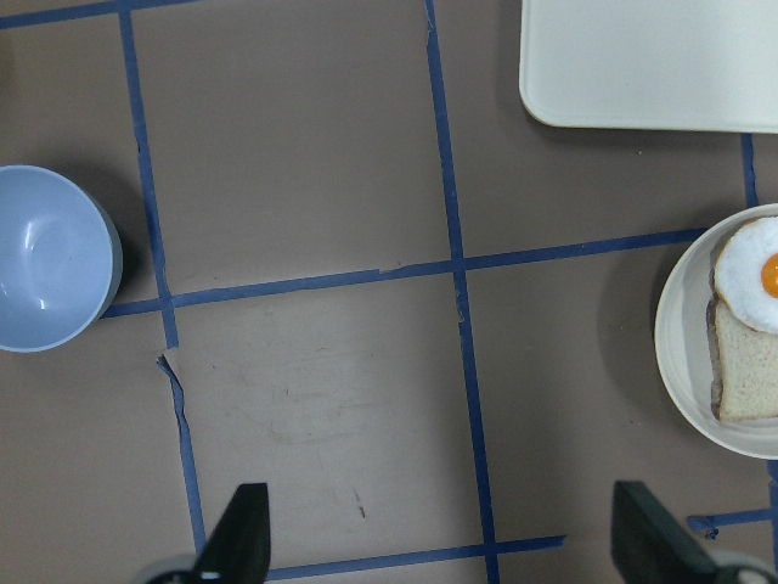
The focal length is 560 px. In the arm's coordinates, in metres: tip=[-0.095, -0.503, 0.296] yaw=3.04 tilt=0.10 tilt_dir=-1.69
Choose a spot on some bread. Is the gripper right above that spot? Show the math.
Bread: at (747, 383)
Going straight down, the gripper lands at: (410, 360)
Gap right in the picture ~ 0.263 m
Gap up in the picture ~ -0.021 m
Picture right, in the arm's axes = (cos(yaw), sin(yaw)) = (cos(3.04), sin(3.04)) = (-0.995, 0.101)
Picture up, in the arm's axes = (-sin(yaw), cos(yaw)) = (-0.101, -0.995)
Move = gap right * picture right + gap up * picture up = 0.263 * (-0.995, 0.101) + (-0.021) * (-0.101, -0.995) = (-0.260, 0.047) m
Goal = tip + move = (-0.095, -0.503) + (-0.260, 0.047) = (-0.355, -0.456) m
Distance to move = sqrt((-0.260)**2 + 0.047**2) = 0.264 m
Lined up (within 0.02 m)? 0.264 >= 0.02, so no
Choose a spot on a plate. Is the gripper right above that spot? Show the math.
Plate: at (682, 321)
Going straight down, the gripper lands at: (410, 360)
Gap right in the picture ~ 0.217 m
Gap up in the picture ~ 0.027 m
Picture right, in the arm's axes = (cos(yaw), sin(yaw)) = (cos(3.04), sin(3.04)) = (-0.995, 0.101)
Picture up, in the arm's axes = (-sin(yaw), cos(yaw)) = (-0.101, -0.995)
Move = gap right * picture right + gap up * picture up = 0.217 * (-0.995, 0.101) + 0.027 * (-0.101, -0.995) = (-0.219, -0.005) m
Goal = tip + move = (-0.095, -0.503) + (-0.219, -0.005) = (-0.314, -0.508) m
Distance to move = sqrt((-0.219)**2 + (-0.005)**2) = 0.219 m
Lined up (within 0.02 m)? 0.219 >= 0.02, so no
